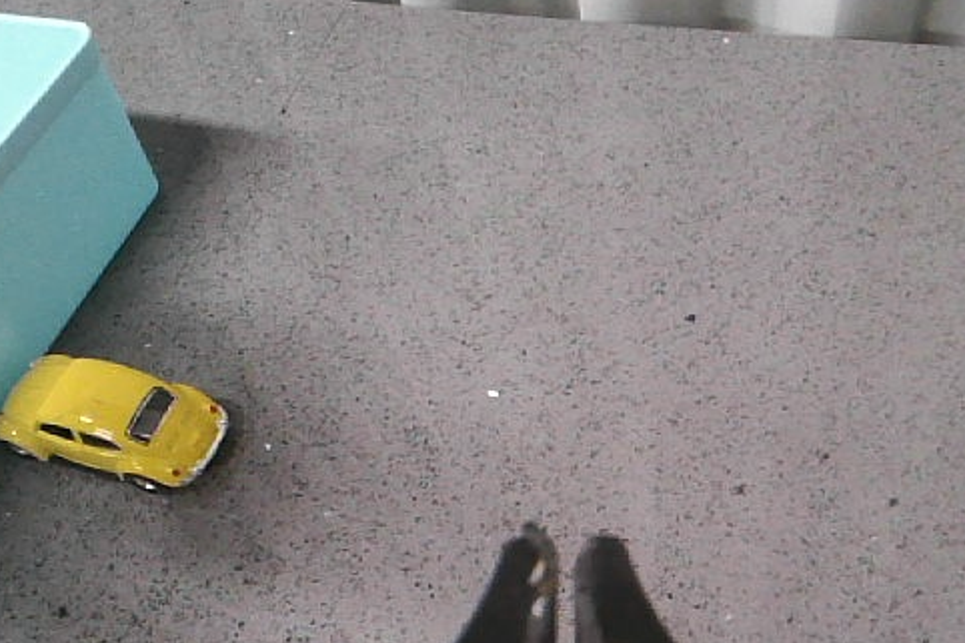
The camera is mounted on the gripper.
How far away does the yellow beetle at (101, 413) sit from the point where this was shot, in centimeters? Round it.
Around 42 cm.
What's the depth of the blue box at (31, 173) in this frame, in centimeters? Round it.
I'd estimate 46 cm.
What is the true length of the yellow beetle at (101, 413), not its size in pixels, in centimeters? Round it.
I'd put the yellow beetle at (101, 413) at 10 cm.
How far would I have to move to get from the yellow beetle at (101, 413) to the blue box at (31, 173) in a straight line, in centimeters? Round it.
Looks like 12 cm.
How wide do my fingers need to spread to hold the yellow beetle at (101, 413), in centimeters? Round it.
Maybe 5 cm.
